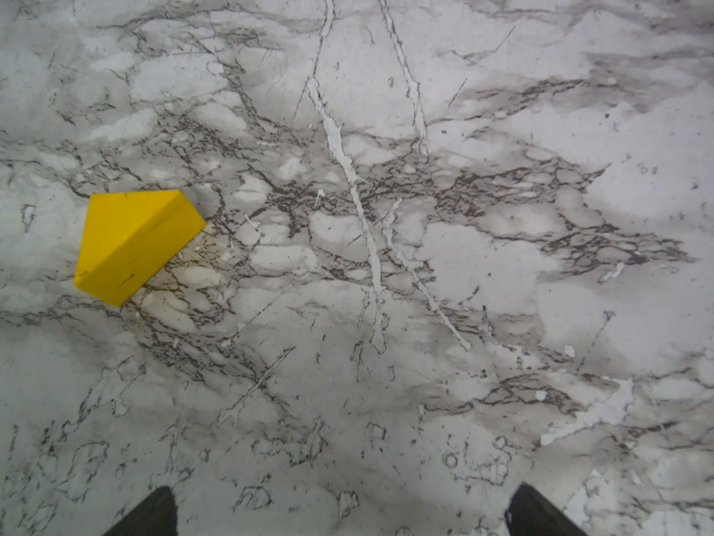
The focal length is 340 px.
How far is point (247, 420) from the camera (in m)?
0.152
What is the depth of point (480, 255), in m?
0.167
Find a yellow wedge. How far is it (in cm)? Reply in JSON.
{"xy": [133, 242], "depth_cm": 15.0}
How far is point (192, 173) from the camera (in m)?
0.188
